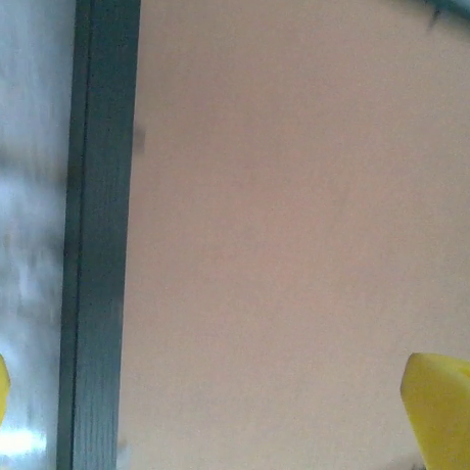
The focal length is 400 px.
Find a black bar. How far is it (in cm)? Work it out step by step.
Pixel: (106, 33)
Edges: (65, 222), (126, 226)
Apparent span = sqrt((126 - 65)**2 + (226 - 222)**2) = 61 px
Real span ~ 2.5 cm
Distance = focal length * real span / apparent span = 400 * 2.5 / 61 = 16.4 cm
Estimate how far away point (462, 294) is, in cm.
32.7
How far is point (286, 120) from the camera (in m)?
0.216
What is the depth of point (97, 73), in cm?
15.6
